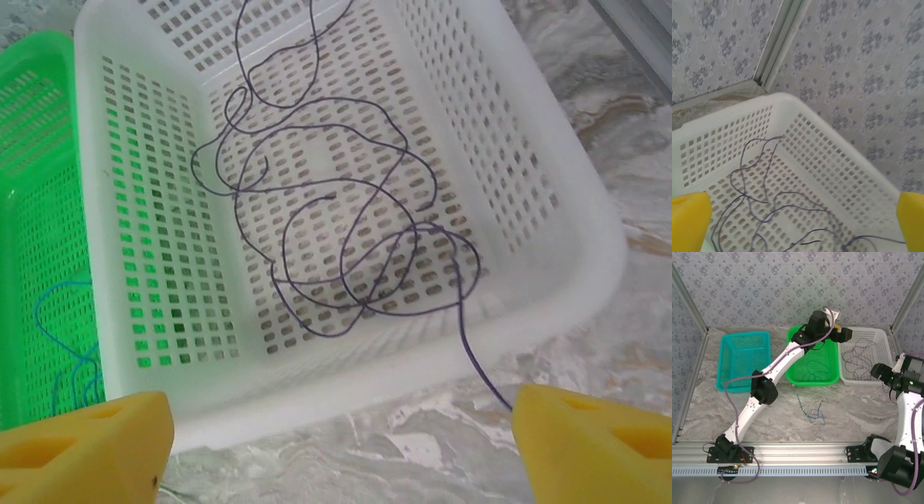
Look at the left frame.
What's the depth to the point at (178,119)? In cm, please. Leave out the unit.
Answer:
35.6
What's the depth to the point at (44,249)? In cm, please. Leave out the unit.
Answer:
42.7
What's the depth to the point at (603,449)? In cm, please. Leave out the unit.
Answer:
6.4
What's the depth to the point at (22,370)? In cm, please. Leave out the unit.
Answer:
39.8
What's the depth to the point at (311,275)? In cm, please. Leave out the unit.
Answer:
30.6
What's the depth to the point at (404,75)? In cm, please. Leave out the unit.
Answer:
31.3
